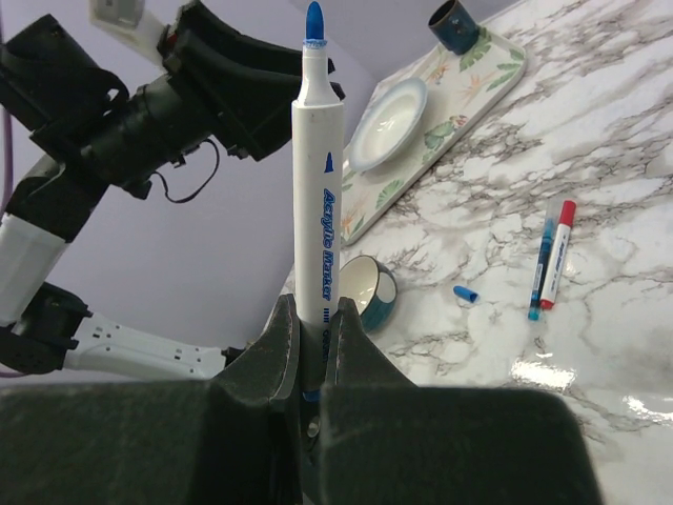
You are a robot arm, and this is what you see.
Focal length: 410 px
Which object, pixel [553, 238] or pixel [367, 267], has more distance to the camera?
pixel [367, 267]

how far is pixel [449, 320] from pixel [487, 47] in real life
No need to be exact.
about 509mm

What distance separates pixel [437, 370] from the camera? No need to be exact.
about 483mm

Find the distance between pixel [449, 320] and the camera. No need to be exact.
about 505mm

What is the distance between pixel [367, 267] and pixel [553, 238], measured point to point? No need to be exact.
about 256mm

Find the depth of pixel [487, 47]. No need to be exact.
about 720mm

